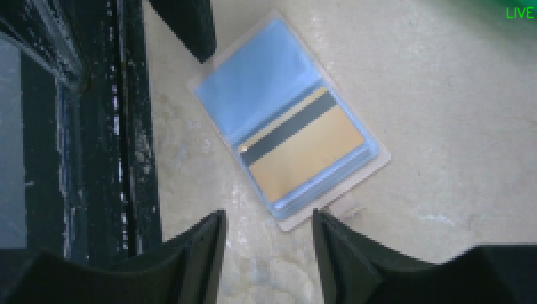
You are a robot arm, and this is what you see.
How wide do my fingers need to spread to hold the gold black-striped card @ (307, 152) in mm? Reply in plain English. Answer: I'd estimate 53 millimetres.
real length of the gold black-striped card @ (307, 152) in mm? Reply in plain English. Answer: 86 millimetres, roughly.
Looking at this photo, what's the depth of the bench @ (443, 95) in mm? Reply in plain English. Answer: I'd say 208 millimetres.
